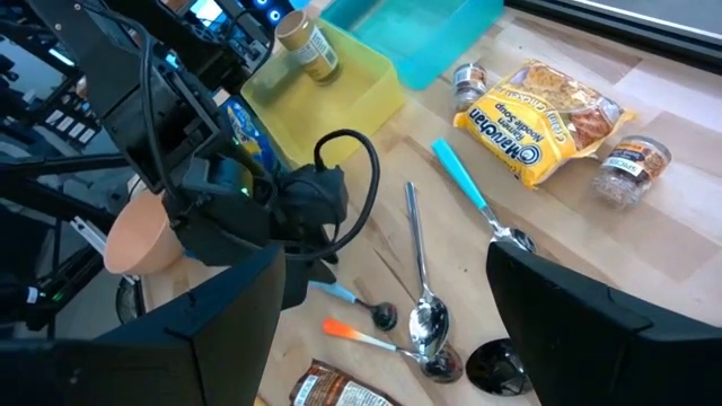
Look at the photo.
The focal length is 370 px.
Prompt: which of the spot at <578, 111> and the spot at <382, 283> does the camera see from farther away
[A] the spot at <382, 283> [B] the spot at <578, 111>
Response: A

Prompt: Give the depth of the spot at <553, 148> relative to the camera.
[A] 9 in [B] 13 in
Response: B

Prompt: How far away does the spot at <150, 283> sit from the point where this was shot?
[A] 25 in [B] 46 in [C] 166 in [D] 88 in
Response: A

Prompt: How far apart are the spot at <382, 283> and the spot at <654, 58> in real space, point to point?
[A] 10 in [B] 15 in
Response: B

